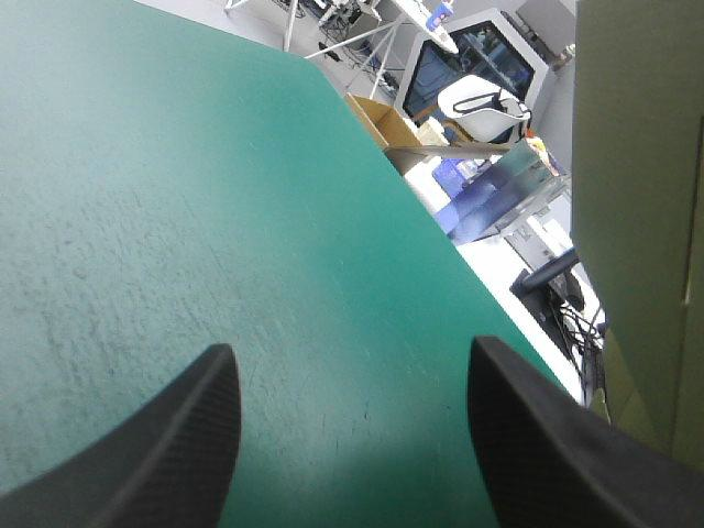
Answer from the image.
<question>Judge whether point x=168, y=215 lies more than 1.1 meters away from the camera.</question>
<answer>No.</answer>
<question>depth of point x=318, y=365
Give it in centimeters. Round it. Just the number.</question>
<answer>44</answer>
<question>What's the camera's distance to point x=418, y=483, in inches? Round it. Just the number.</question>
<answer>17</answer>
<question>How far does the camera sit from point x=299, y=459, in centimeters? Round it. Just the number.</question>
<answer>37</answer>
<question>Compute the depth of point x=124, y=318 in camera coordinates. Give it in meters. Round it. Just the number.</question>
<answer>0.36</answer>
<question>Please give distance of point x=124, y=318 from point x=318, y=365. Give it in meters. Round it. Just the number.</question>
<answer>0.16</answer>
